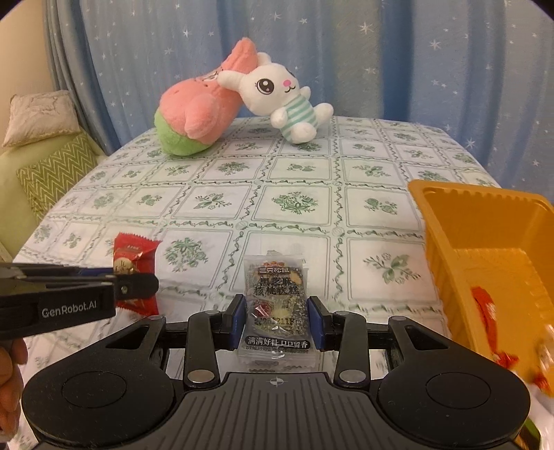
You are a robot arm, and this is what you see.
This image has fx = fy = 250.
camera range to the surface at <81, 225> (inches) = 11.9
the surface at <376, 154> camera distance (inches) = 14.8
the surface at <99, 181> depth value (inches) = 15.9
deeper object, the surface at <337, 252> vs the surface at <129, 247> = surface at <337, 252>
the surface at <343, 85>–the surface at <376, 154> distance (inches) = 10.7
